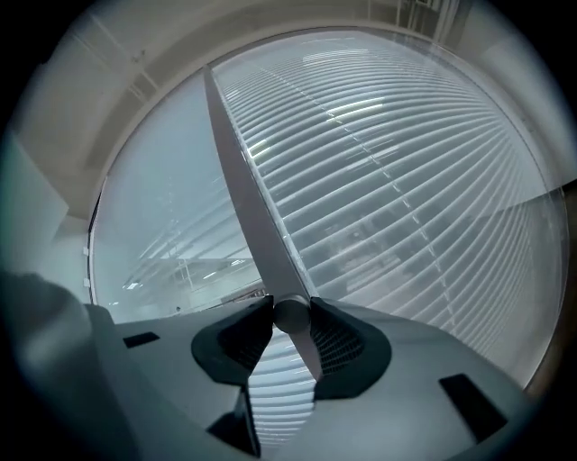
What's the range from the camera to the small round knob near (x=289, y=313) (mm)? No need to be exact. Answer in JSON. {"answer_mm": 102}
Quick one: depth of pixel (x=277, y=196) (mm)? No need to be exact. Answer in JSON. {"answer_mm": 138}
the depth at pixel (x=263, y=235) (mm)? No need to be exact. Answer in JSON. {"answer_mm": 125}
How much farther than pixel (x=302, y=278) is pixel (x=171, y=300) from the camera (mm)? No need to be exact. Answer in JSON. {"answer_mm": 53}
